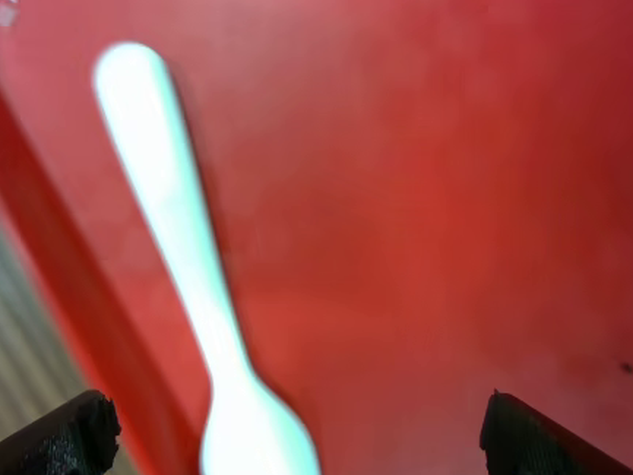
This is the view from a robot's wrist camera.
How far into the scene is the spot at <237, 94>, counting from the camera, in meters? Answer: 0.14 m
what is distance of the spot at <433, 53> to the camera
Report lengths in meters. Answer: 0.15 m
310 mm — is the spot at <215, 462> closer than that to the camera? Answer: yes
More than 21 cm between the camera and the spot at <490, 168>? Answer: no
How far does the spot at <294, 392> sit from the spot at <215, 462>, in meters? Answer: 0.03 m
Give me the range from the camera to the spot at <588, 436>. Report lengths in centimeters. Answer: 15 cm
